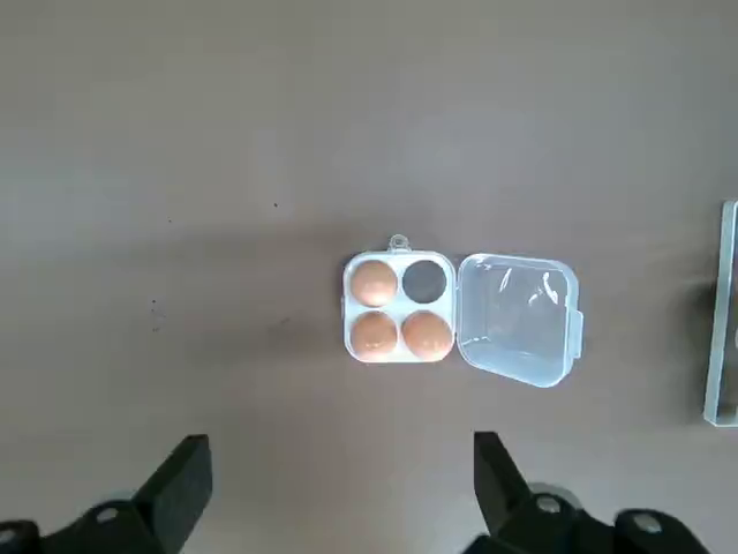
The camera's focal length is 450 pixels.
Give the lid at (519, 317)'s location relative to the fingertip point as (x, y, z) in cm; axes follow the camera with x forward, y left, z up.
[23.1, -13.8, 2.1]
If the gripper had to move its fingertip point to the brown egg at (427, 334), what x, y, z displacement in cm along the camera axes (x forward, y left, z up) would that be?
[24.2, -5.9, 0.6]
